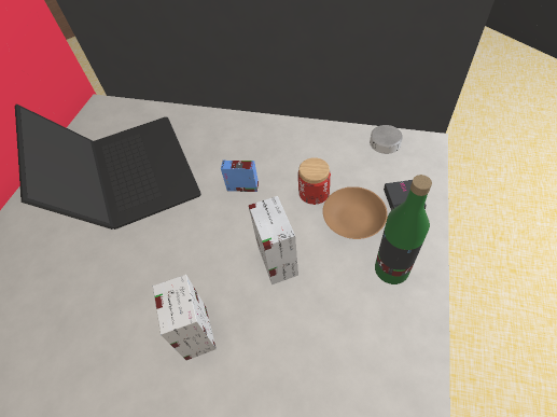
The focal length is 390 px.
**Question:** Estimate the camera's range to the can seen at <386, 139>. (Unit: centimetres)
**Answer:** 104.0 centimetres

**Question:** Estimate the camera's range to the box seen at <239, 176>. (Unit: centimetres)
**Answer:** 96.6 centimetres

**Question:** Estimate the camera's range to the jar seen at <314, 181>. (Unit: centimetres)
**Answer:** 90.1 centimetres

**Question:** Estimate the camera's range to the spot at <56, 140>. (Unit: centimetres)
**Answer:** 102.0 centimetres

**Question:** Estimate the camera's range to the spot at <365, 106>. (Unit: centimetres)
**Answer:** 116.4 centimetres

**Question:** Estimate the camera's range to the spot at <531, 163>. (Unit: centimetres)
**Answer:** 193.8 centimetres

